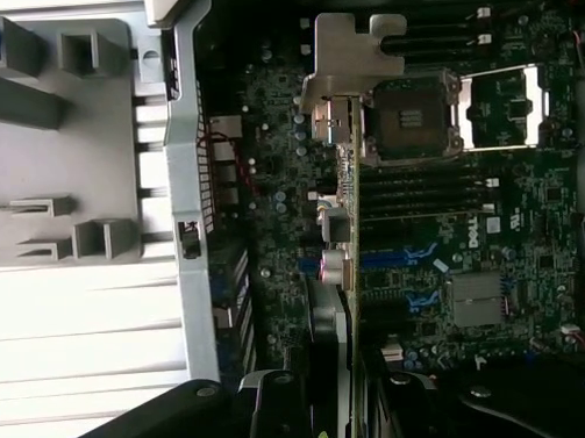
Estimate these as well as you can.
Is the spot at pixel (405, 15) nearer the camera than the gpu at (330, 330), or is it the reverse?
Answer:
gpu at (330, 330)
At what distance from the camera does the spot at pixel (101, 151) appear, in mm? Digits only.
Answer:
397
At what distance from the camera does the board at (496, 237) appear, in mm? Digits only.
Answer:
389
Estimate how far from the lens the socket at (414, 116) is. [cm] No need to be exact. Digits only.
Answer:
38
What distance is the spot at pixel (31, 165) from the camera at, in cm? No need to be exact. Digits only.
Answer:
40
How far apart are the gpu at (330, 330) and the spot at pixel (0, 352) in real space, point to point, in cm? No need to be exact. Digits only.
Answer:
40
